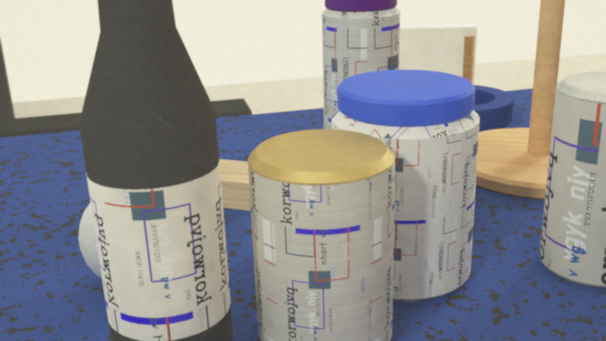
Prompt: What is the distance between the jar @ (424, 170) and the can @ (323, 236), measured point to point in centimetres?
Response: ~9 cm

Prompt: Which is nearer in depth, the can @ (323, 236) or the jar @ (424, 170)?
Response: the can

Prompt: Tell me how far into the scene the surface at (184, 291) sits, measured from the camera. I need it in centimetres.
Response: ~31 cm

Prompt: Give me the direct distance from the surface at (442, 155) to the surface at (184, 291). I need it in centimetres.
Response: ~16 cm

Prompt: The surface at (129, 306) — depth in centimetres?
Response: ~32 cm

